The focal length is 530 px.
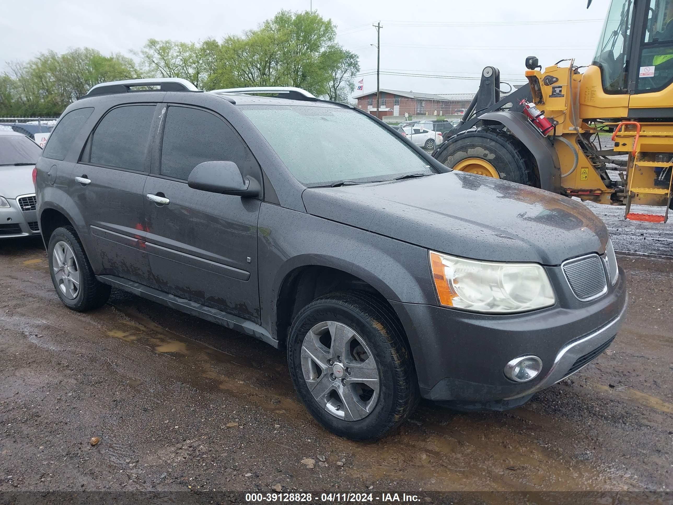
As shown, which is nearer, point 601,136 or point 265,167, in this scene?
point 265,167

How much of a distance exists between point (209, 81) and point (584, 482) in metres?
71.2

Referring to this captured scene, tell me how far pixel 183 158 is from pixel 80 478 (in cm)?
203

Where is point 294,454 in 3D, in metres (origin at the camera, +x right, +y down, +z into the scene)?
(-0.22, 1.05, 2.75)

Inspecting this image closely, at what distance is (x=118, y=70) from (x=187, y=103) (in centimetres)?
7944

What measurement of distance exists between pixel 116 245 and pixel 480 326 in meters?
2.91

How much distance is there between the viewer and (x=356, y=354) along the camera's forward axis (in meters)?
2.80

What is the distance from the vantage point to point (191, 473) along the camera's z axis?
2.61 metres

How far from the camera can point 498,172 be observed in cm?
713

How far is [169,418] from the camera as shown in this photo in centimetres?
309

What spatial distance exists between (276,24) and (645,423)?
7602cm

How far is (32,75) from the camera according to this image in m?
68.3

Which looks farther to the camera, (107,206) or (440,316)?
(107,206)

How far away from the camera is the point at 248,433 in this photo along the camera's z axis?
9.62 feet

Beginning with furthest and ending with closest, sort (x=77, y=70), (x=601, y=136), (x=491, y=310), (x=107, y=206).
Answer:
(x=77, y=70), (x=601, y=136), (x=107, y=206), (x=491, y=310)

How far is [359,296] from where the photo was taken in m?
2.73

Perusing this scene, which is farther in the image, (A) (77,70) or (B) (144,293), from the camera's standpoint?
(A) (77,70)

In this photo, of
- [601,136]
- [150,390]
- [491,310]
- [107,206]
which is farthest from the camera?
[601,136]

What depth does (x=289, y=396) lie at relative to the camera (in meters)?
3.35

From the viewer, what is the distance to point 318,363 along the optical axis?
2875 mm

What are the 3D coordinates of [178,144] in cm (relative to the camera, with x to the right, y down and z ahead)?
(-110, -75, 367)

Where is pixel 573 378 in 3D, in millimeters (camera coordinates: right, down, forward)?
(1570, 832, 3506)

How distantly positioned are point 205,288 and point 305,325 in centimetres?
93
